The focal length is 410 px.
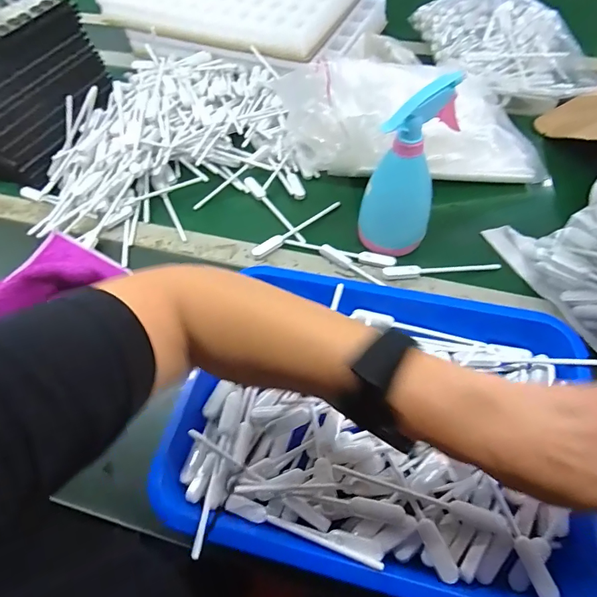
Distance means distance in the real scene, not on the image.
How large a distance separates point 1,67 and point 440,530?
692 mm

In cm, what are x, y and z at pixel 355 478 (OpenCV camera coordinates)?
(5.0, 15.6, 35.7)

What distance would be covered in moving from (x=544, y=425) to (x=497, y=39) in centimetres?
59.2

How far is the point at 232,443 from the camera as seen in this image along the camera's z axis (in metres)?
0.39

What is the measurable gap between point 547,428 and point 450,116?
31.6cm

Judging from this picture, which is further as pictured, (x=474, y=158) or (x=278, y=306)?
(x=474, y=158)

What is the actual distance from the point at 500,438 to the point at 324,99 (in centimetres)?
45.0

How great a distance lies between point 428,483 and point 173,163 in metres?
0.54

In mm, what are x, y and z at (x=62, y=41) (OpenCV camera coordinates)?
(-314, -342, 549)

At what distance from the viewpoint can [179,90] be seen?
2.050 ft

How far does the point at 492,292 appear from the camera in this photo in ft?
1.60

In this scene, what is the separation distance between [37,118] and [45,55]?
0.08m

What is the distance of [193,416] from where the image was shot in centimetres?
40.3

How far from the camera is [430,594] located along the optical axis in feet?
1.00

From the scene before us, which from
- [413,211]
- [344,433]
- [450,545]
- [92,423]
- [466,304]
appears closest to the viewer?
[92,423]

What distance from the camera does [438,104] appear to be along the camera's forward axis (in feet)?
1.31

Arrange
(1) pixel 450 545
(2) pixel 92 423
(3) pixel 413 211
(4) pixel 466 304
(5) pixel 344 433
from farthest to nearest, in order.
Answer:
(3) pixel 413 211
(4) pixel 466 304
(5) pixel 344 433
(1) pixel 450 545
(2) pixel 92 423

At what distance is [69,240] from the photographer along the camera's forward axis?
1.768 feet

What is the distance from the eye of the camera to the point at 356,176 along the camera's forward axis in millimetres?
574

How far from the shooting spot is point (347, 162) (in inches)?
21.52

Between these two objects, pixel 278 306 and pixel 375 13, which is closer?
pixel 278 306

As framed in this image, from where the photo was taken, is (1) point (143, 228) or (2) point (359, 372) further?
(1) point (143, 228)

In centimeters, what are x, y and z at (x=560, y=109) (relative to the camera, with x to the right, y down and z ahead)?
(40.1, -28.9, 63.2)
